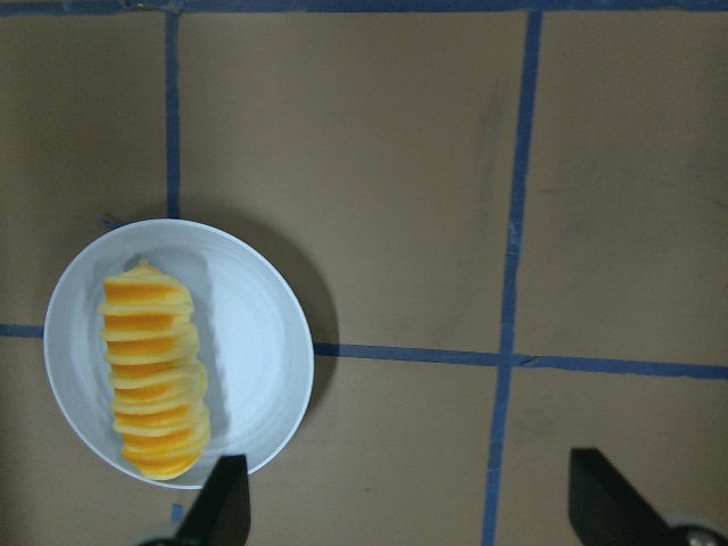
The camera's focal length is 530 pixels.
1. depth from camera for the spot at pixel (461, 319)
~37.5 cm
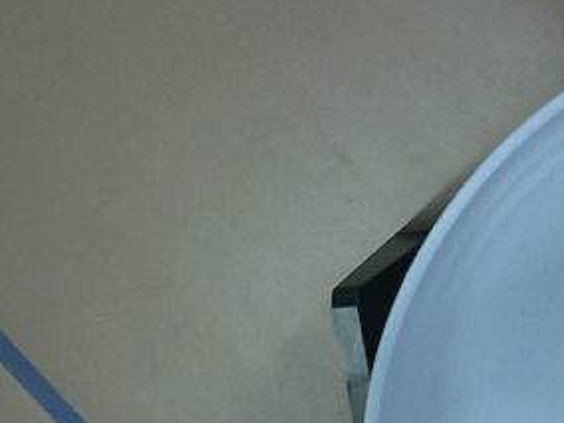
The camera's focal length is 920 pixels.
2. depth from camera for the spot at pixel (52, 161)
~33.5 cm
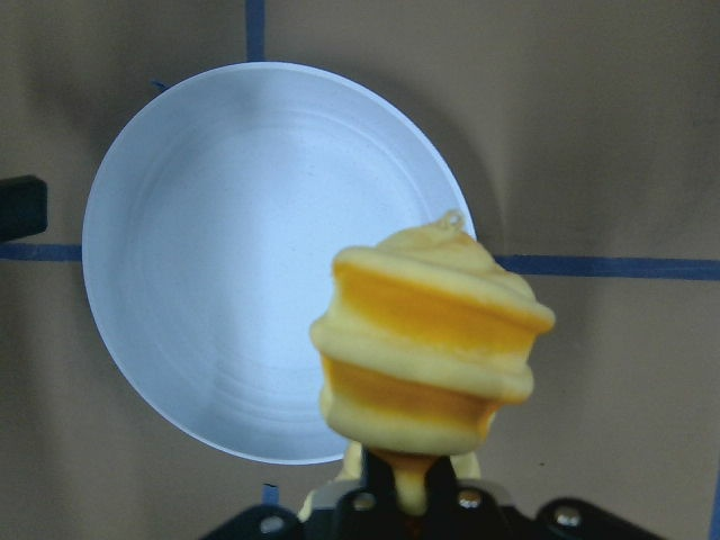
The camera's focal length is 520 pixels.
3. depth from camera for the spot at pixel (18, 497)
~34.0 cm
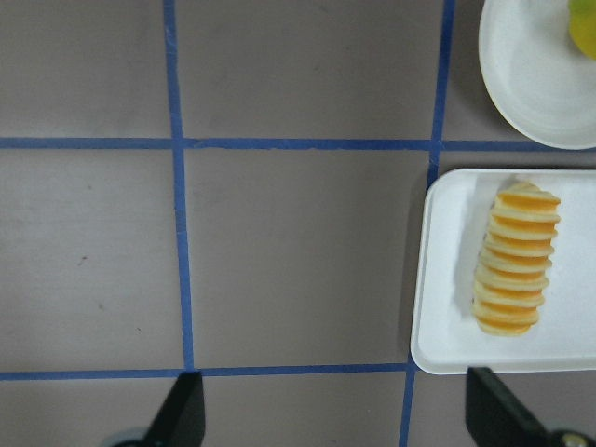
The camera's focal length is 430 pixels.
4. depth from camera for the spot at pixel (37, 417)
~46.1 cm
